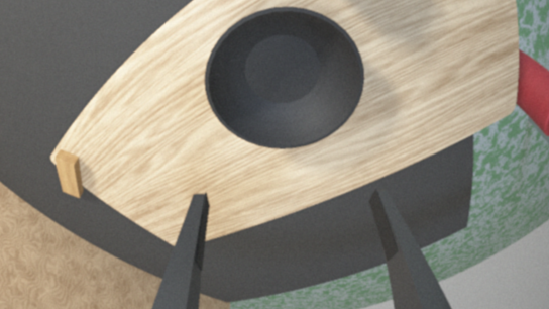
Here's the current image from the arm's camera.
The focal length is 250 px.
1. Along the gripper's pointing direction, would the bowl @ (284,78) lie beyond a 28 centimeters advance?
No
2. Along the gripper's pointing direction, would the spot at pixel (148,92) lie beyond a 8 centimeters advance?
Yes
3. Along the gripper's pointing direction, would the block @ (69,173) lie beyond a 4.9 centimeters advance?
Yes
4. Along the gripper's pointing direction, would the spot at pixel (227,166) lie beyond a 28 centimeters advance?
No
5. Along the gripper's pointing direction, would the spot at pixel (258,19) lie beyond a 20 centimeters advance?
No
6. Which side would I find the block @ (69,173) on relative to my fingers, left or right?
Left
